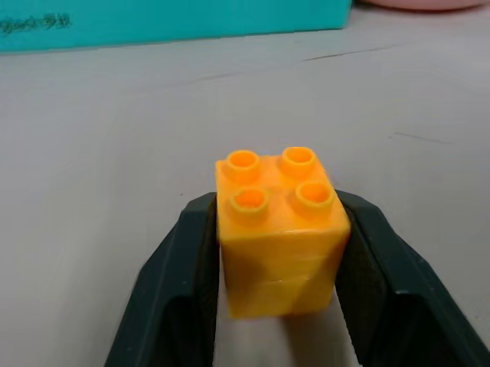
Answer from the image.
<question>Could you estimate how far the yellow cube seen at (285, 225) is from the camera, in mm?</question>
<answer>72 mm</answer>
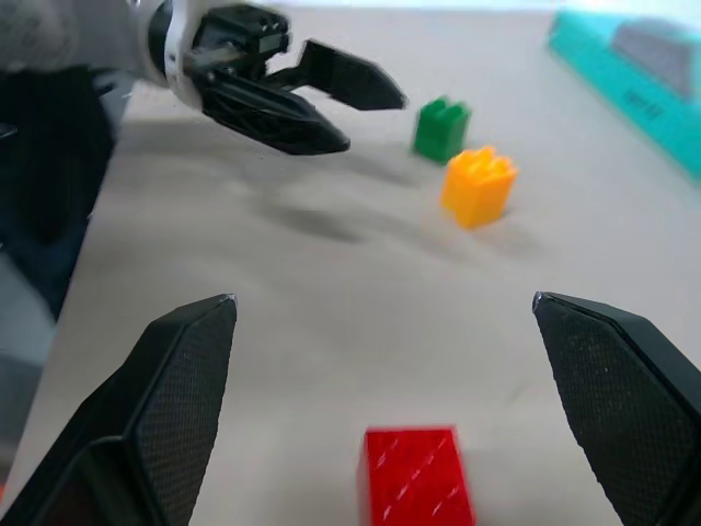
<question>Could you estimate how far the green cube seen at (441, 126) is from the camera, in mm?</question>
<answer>295 mm</answer>
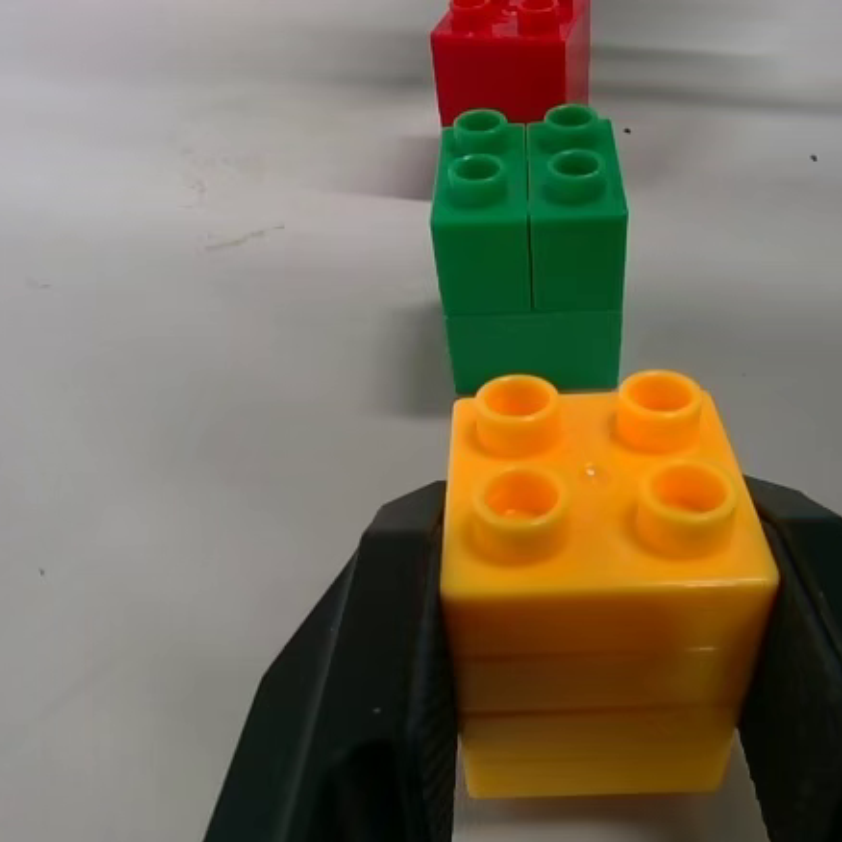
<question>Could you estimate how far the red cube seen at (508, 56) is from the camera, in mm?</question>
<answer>173 mm</answer>
